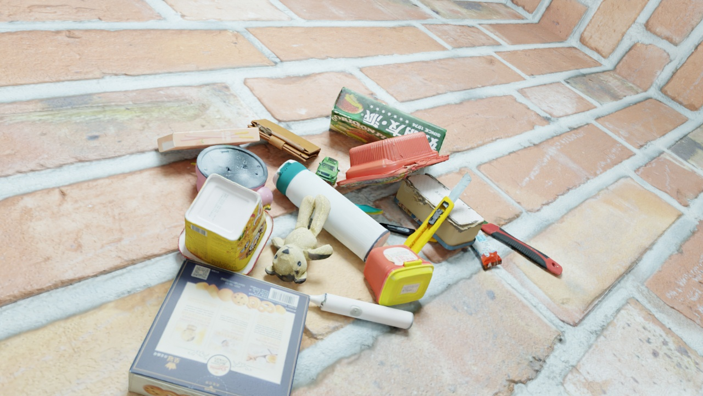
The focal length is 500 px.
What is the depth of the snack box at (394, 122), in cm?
108.0
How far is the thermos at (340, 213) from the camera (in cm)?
86.8
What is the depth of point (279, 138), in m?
0.970
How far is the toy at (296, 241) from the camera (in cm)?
78.2
